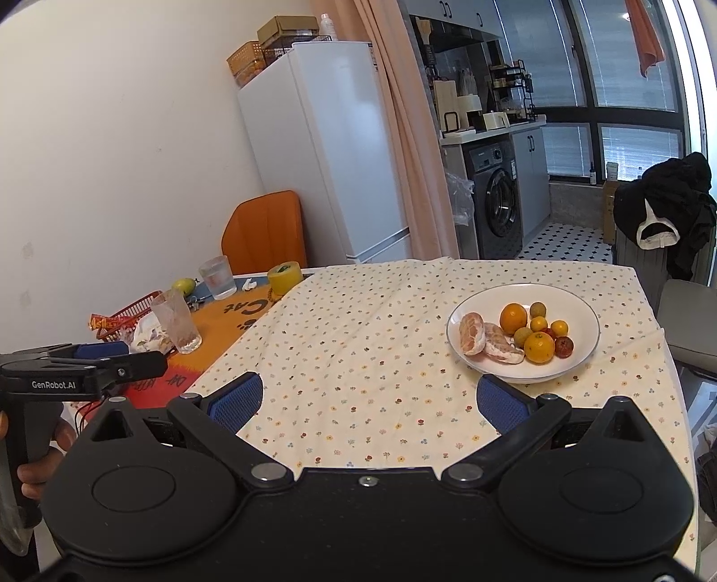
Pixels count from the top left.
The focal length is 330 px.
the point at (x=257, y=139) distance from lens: 133 cm
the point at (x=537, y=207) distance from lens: 233 cm
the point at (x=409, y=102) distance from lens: 122 cm
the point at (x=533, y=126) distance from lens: 208 cm
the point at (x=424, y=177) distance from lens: 135 cm
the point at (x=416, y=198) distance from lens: 139 cm
